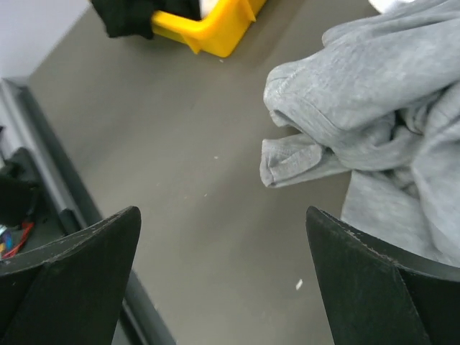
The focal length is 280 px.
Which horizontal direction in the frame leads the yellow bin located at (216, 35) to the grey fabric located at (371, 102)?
Right.

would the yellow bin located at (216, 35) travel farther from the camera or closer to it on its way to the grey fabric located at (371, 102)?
Closer.

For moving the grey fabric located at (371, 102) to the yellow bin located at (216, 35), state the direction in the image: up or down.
Up.

